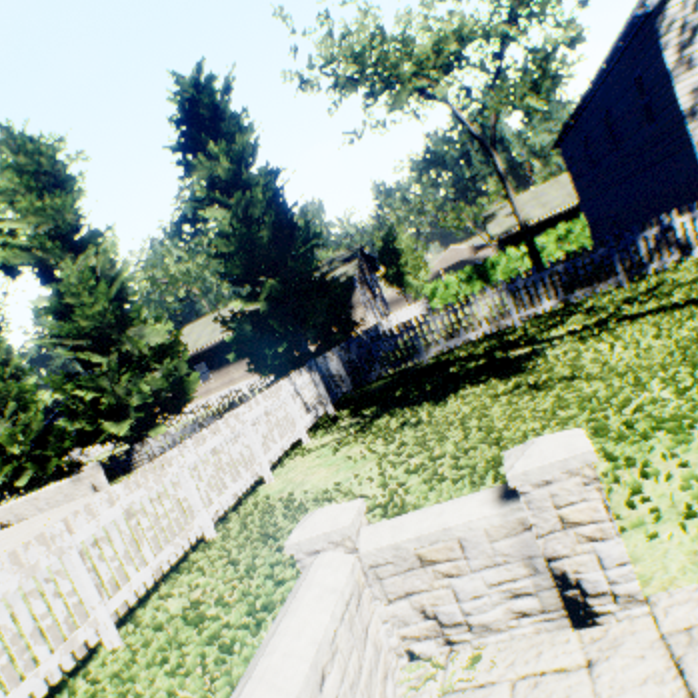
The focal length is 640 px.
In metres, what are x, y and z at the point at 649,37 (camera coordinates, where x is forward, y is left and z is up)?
(18.25, -7.35, 7.60)

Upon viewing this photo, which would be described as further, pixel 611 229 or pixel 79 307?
pixel 611 229

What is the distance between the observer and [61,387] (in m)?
22.9

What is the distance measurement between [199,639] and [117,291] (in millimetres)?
20863

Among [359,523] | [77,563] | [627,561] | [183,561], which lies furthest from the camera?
[183,561]

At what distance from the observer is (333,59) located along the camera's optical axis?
4087 cm

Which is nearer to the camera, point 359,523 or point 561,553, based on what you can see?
point 561,553

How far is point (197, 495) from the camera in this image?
8.55 meters

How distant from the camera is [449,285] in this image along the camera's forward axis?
43681 millimetres

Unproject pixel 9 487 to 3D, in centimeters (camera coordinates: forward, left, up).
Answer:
(2469, 1417, -575)

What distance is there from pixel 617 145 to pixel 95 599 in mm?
25064

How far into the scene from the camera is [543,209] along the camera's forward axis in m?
47.6

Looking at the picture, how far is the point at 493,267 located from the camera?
42874 millimetres

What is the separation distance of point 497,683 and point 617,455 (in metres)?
3.20

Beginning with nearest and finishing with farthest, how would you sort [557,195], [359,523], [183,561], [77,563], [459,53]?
[359,523] < [77,563] < [183,561] < [459,53] < [557,195]

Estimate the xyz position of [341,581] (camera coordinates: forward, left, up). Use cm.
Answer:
(336, 5, -127)

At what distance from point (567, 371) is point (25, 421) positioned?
73.4 feet

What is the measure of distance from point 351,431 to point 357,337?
33.0 feet

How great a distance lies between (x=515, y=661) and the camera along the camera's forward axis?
3.41 m

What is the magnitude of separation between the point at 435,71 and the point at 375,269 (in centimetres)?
1730

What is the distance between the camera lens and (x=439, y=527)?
3612 mm

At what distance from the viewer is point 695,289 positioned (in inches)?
498

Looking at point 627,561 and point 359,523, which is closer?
point 627,561
